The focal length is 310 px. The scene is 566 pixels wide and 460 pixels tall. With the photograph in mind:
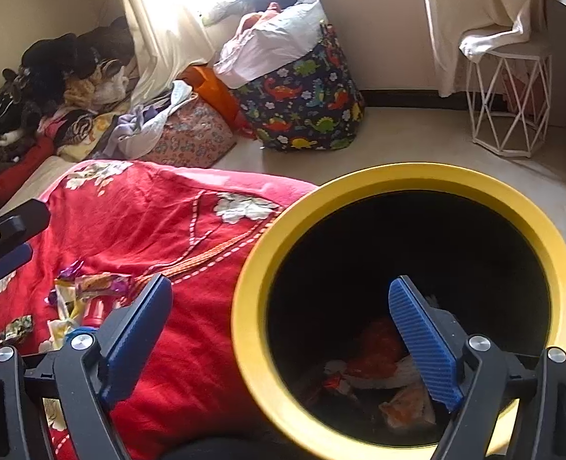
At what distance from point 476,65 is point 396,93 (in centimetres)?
52.8

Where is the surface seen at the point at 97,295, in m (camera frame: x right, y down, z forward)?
(-0.200, 0.076, 0.285)

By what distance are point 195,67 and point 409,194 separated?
1553mm

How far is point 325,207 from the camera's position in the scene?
28.7 cm

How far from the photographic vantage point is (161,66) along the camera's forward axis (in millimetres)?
1448

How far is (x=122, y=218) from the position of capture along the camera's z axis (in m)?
0.413

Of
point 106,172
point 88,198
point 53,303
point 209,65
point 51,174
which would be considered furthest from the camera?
point 209,65

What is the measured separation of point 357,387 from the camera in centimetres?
34.6

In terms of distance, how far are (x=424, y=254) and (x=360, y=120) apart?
110.3cm

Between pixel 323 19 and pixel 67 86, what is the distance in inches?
55.11

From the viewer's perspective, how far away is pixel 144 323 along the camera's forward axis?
0.096 metres

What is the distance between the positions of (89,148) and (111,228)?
137.5 centimetres

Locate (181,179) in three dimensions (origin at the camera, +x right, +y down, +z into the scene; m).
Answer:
(-0.142, -0.069, 0.409)

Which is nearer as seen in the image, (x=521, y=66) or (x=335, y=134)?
(x=521, y=66)

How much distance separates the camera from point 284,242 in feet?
0.880

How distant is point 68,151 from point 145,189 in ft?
4.485

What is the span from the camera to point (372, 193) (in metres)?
0.289

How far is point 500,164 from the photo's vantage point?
883mm

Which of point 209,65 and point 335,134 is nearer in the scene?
point 335,134

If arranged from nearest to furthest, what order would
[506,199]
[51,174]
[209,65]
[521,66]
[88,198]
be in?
1. [506,199]
2. [88,198]
3. [521,66]
4. [51,174]
5. [209,65]

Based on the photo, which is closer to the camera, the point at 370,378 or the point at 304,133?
the point at 370,378

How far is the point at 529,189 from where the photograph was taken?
76.6 cm

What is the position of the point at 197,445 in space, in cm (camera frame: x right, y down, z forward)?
(-7.0, 18.2, 20.3)
